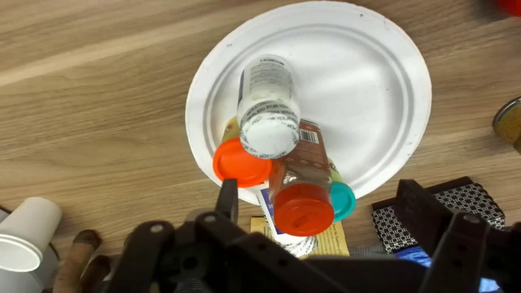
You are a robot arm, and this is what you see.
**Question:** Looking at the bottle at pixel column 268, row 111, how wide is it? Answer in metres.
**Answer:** About 0.042 meters.

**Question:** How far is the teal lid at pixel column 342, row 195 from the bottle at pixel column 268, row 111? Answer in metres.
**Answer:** About 0.131 meters.

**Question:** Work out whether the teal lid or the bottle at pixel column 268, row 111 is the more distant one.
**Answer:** The teal lid.

